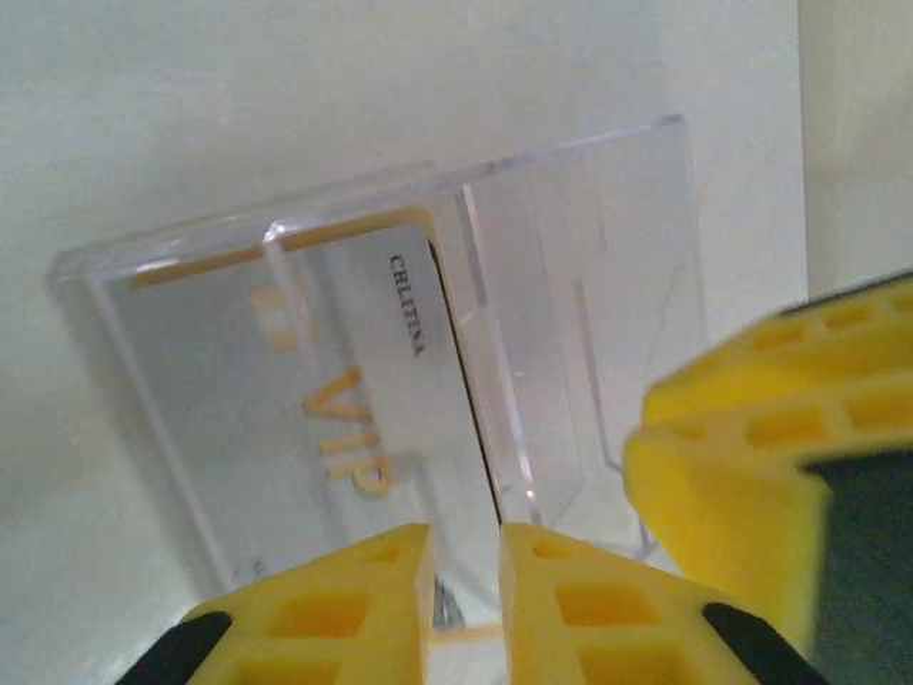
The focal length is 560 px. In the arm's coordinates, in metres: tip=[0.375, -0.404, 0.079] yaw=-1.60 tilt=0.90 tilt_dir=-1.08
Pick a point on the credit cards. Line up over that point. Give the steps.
Credit cards: pixel (343, 400)
Where the gripper would land: (292, 485)
Error right in the picture ≈ 0.013 m
Error up in the picture ≈ 0.018 m
Picture right, in the arm's axes = (cos(yaw), sin(yaw)) = (cos(-1.60), sin(-1.60)) = (-0.029, -1.000)
Picture up, in the arm's axes = (-sin(yaw), cos(yaw)) = (1.000, -0.029)
Move = error right · picture right + error up · picture up = 0.013 · (-0.029, -1.000) + 0.018 · (1.000, -0.029) = (0.018, -0.014) m
Target = tip + move = (0.375, -0.404) + (0.018, -0.014) = (0.393, -0.418) m
Length of the move = √(0.018² + (-0.014)²) = 0.023 m
Lined up before the move (within 0.02 m)? 0.023 ≥ 0.02, so no
